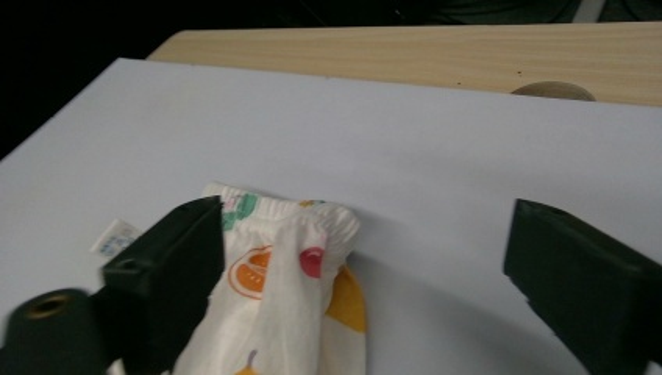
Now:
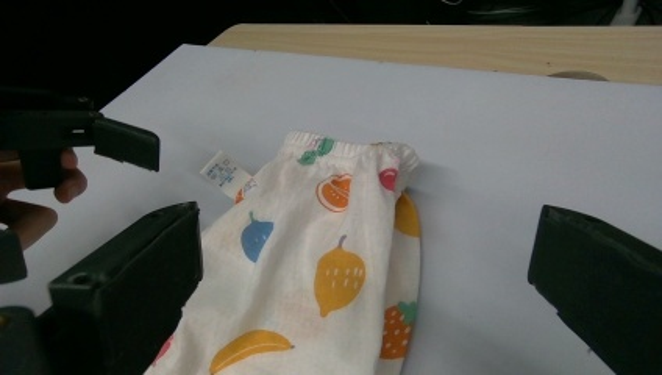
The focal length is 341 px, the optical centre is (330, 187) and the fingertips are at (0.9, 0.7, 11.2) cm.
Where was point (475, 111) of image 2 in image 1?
[433, 144]
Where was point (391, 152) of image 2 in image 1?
[318, 221]
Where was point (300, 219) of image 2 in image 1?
[213, 313]
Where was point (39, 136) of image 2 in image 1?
out of view
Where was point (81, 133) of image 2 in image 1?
out of view
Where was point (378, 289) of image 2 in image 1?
out of view
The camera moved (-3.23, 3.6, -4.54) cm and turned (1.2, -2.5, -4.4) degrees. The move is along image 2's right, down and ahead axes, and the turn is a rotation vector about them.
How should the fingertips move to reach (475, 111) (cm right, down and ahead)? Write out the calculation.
Same point in image 1: (433, 144)
Lens distortion: small
Corrected for the turn = (433, 144) rotated by (-1.2, 2.5, 4.4) degrees = (452, 159)
Shift in y = 159 - 111 = 48 px
Pixels from centre = 159 - 187 = -28 px
Depth = (focal length * move down - pixels from centre * move ahead) / shift = (341 * 3.6 - (-28) * (-4.54)) / 48 = (1227.6 - 127.12) / 48 = 1100.48 / 48 = 22.9 cm
Right of the camera = (x - centre x) * depth / focal length = (475 - 330) * 22.9 / 341 = 9.7 cm
Down from the camera = (y - centre y) * depth / focal length = (111 - 187) * 22.9 / 341 = -5.1 cm
From the fingertips = (right, down, depth) - fingertips = (9.7, -5.1, 22.9) - (0.9, 0.7, 11.2) = (8.8, -5.8, 11.7) cm
Is that point where the fingertips would close? no
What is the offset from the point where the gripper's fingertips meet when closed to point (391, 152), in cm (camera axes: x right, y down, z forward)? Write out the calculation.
Same point in image 1: (318, 221)
Lens distortion: small
Corrected for the turn = (318, 221) rotated by (-1.2, 2.5, 4.4) degrees = (330, 228)
Shift in y = 228 - 152 = 76 px
Pixels from centre = 228 - 187 = 41 px
Depth = (focal length * move down - pixels from centre * move ahead) / shift = (341 * 3.6 - 41 * (-4.54)) / 76 = (1227.6 - (-186.14)) / 76 = 1413.74 / 76 = 18.6 cm
Right of the camera = (x - centre x) * depth / focal length = (391 - 330) * 18.6 / 341 = 3.3 cm
Down from the camera = (y - centre y) * depth / focal length = (152 - 187) * 18.6 / 341 = -1.9 cm
From the fingertips = (right, down, depth) - fingertips = (3.3, -1.9, 18.6) - (0.9, 0.7, 11.2) = (2.4, -2.6, 7.4) cm
Is that point where the fingertips would close? no
